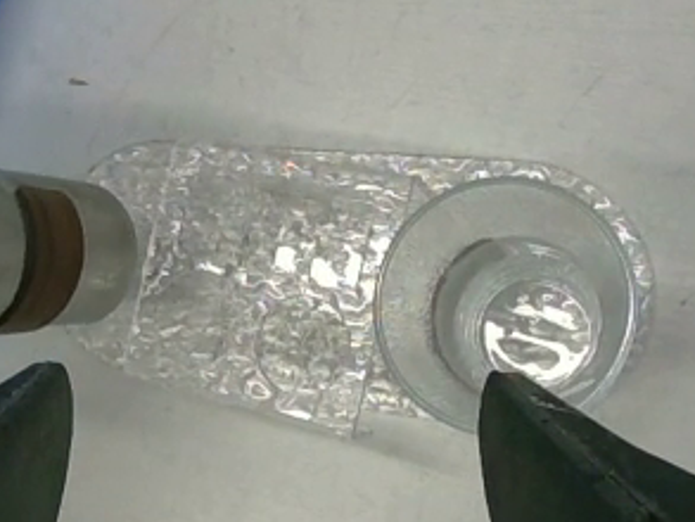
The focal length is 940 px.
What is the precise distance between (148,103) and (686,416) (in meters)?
0.296

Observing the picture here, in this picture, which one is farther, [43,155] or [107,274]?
[43,155]

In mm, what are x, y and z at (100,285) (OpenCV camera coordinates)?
(-101, 10, 378)

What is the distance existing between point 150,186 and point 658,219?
0.791ft

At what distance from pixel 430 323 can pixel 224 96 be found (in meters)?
0.186

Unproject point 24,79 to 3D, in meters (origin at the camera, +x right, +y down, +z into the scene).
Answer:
(-0.178, -0.100, 0.506)

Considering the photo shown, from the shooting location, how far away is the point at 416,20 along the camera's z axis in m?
0.442

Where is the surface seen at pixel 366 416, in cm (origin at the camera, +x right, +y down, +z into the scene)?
(0.8, 7.0, 42.0)

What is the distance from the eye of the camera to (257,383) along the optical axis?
1.434ft

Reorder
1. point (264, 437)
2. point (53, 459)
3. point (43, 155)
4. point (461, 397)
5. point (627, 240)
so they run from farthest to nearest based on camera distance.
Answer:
1. point (43, 155)
2. point (264, 437)
3. point (627, 240)
4. point (461, 397)
5. point (53, 459)

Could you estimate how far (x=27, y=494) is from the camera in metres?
0.123

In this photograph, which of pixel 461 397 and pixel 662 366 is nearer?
pixel 461 397

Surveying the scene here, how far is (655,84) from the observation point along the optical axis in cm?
40.6

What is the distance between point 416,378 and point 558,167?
14.7cm

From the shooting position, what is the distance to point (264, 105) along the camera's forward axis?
1.508ft

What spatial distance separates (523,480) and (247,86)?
0.365m

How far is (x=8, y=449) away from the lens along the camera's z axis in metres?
0.114

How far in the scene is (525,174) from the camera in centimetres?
41.5

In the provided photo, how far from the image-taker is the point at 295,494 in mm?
424

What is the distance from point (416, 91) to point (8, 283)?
0.207 meters

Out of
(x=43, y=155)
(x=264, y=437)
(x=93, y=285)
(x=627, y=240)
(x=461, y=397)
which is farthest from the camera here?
(x=43, y=155)

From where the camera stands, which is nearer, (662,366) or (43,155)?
(662,366)

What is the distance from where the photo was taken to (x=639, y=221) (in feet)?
1.307
